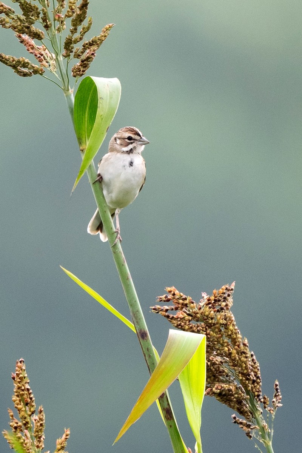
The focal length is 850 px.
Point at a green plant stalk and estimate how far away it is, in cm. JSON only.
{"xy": [132, 295], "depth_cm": 95.4}
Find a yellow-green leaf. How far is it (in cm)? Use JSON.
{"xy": [165, 371], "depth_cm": 89.6}
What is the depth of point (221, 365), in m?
1.043
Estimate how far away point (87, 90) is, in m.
1.003
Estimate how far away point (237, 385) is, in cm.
103.4
